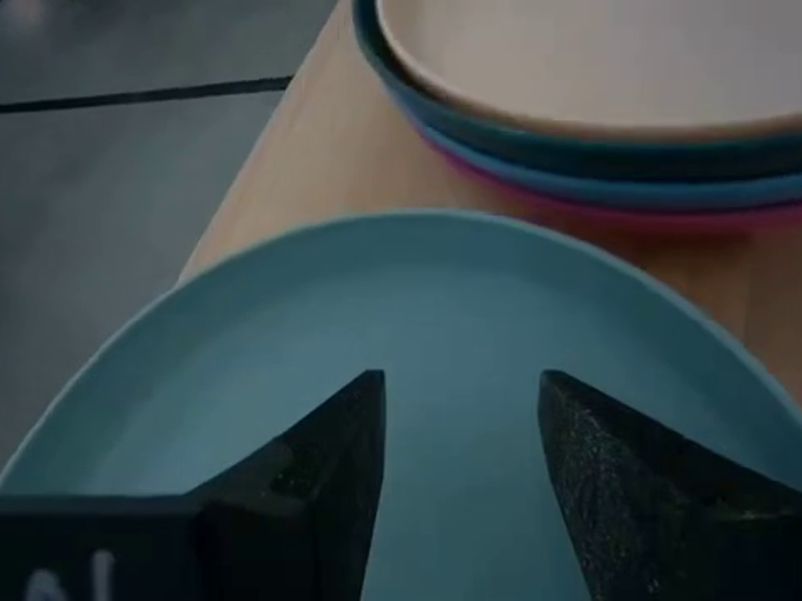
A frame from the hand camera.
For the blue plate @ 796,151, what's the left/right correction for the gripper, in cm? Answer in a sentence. The left/right gap between the gripper fingers and the blue plate @ 796,151 measures 7.1 centimeters to the right.
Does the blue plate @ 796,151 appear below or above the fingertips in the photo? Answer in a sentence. The blue plate @ 796,151 appears above the fingertips in the photo.
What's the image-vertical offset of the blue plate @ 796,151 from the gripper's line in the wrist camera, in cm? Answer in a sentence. In the end effector frame, the vertical misalignment between the approach axis and the blue plate @ 796,151 is 4.7 centimeters up.
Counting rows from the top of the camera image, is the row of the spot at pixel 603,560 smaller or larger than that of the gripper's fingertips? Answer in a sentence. The row number is larger for the spot at pixel 603,560.
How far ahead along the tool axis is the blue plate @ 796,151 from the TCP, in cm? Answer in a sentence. In the pointing direction, the distance still to close between the jaws and the blue plate @ 796,151 is 2.5 centimeters.
